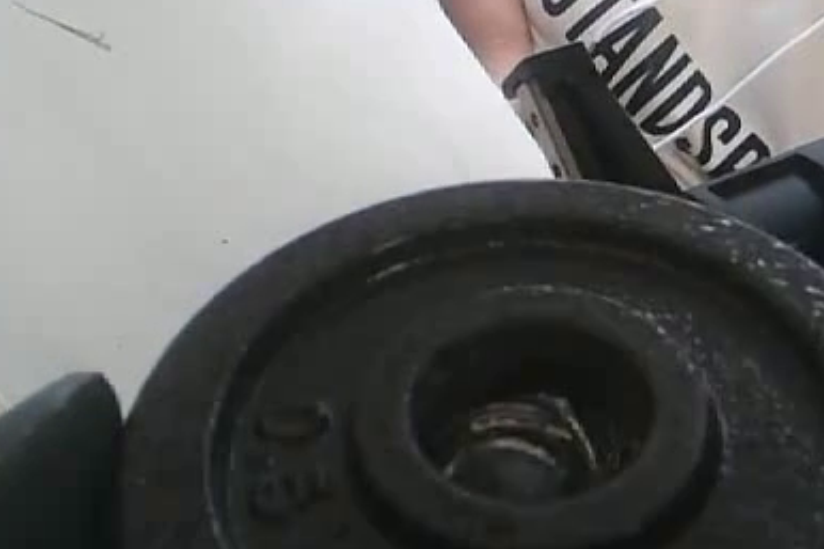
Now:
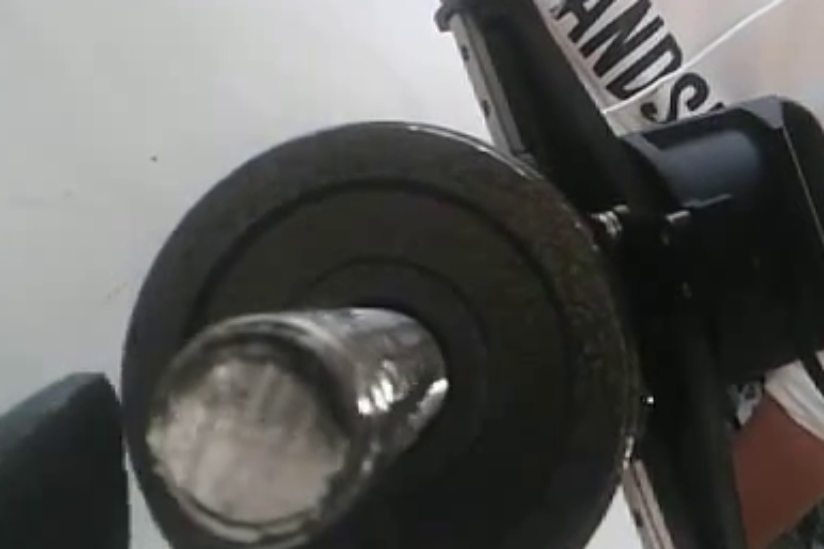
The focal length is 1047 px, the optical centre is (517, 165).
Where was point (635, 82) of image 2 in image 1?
[667, 118]
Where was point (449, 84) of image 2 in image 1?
[489, 140]
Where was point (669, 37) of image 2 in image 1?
[697, 73]
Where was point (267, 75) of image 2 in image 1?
[320, 152]
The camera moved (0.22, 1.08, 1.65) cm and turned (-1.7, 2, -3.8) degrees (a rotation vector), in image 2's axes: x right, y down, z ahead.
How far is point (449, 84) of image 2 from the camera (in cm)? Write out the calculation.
In image 1: (489, 140)
Lens distortion: small
Without the rotation = (489, 140) rotated by (1.7, -2, 3.8) degrees = (455, 106)
Disparity in y = 106 - 84 = 22 px
Pixels from centre = 106 - 165 = -59 px
Depth = (focal length * move down - pixels from centre * move ahead) / disparity = (1047 * 1.08 - (-59) * 1.65) / 22 = (1130.76 - (-97.35)) / 22 = 1228.11 / 22 = 55.8 cm
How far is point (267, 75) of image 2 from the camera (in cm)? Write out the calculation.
In image 1: (320, 152)
Lens distortion: small
Without the rotation = (320, 152) rotated by (1.7, -2, 3.8) degrees = (284, 106)
Disparity in y = 106 - 75 = 31 px
Pixels from centre = 106 - 165 = -59 px
Depth = (focal length * move down - pixels from centre * move ahead) / disparity = (1047 * 1.08 - (-59) * 1.65) / 31 = (1130.76 - (-97.35)) / 31 = 1228.11 / 31 = 39.6 cm
